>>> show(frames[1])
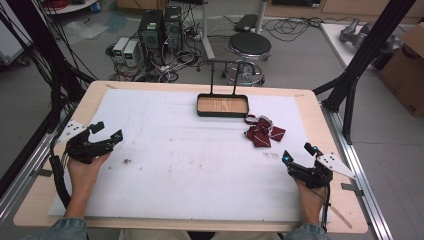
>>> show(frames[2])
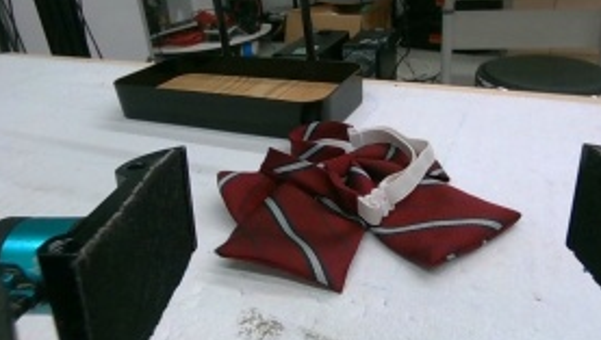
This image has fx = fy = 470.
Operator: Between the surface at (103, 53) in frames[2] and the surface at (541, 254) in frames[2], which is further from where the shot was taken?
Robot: the surface at (103, 53) in frames[2]
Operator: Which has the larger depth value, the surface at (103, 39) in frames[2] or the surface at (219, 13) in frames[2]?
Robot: the surface at (103, 39) in frames[2]
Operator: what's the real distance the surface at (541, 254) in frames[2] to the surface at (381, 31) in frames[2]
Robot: 1.83 metres
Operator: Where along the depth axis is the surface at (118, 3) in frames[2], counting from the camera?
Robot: 2.33 metres
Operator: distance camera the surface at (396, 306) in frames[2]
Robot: 0.19 metres
